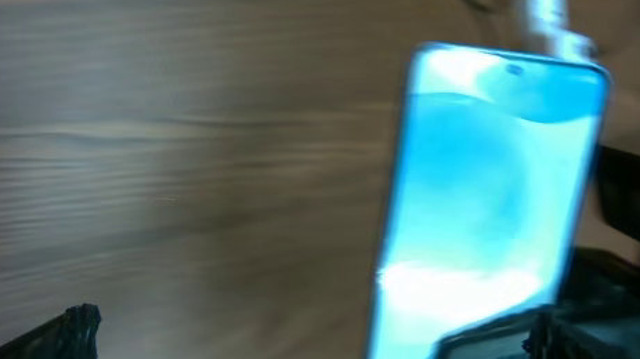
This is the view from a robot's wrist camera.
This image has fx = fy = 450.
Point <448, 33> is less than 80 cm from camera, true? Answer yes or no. Yes.
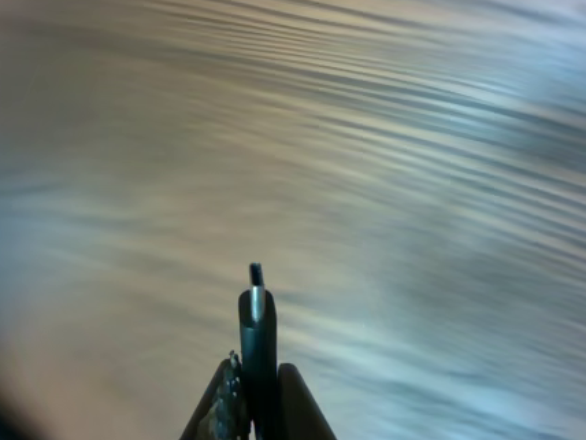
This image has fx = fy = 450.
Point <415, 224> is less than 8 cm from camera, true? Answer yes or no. No.
